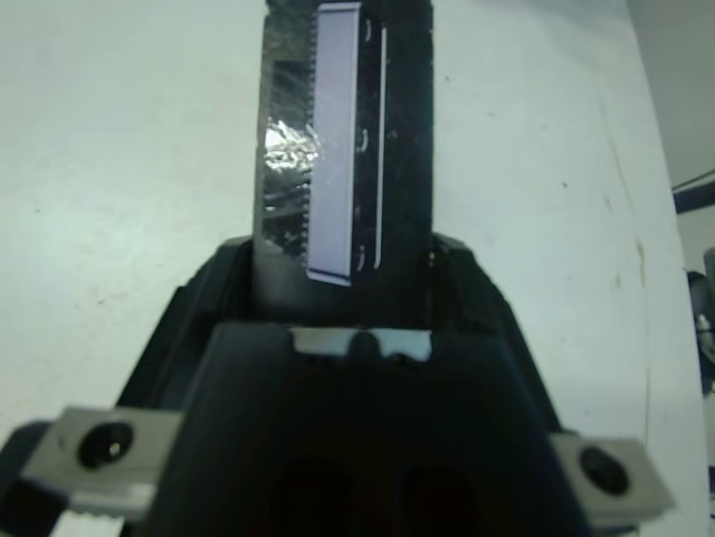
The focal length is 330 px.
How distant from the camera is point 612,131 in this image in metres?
0.23

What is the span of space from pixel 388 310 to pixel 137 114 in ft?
0.48

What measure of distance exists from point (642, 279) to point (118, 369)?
0.28 meters

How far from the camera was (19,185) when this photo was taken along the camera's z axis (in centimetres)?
13.1

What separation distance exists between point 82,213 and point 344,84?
0.12 m

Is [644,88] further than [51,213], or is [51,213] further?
[644,88]

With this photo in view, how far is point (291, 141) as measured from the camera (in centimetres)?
10.0

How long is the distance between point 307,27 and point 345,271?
76mm

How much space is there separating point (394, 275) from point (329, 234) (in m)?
0.02

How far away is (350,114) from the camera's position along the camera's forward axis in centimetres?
10.0

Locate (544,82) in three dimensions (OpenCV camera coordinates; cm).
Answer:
(14.3, -13.0, 22.6)

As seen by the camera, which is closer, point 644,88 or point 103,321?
point 103,321

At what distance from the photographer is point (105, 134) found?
0.477 ft

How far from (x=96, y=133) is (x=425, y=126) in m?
0.14

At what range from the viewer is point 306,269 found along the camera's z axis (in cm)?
9.8

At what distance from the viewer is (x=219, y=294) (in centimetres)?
8.2

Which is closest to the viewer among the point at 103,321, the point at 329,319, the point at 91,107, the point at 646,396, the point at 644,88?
the point at 329,319

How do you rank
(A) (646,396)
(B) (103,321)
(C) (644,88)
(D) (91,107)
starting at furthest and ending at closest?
1. (C) (644,88)
2. (A) (646,396)
3. (D) (91,107)
4. (B) (103,321)

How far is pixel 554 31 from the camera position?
0.809 feet

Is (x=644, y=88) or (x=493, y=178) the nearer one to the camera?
(x=493, y=178)

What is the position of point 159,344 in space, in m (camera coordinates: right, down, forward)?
(-0.038, 0.016, 0.071)

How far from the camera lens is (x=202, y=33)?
0.17 m

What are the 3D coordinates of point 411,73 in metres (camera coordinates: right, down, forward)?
(0.023, -0.062, 0.104)
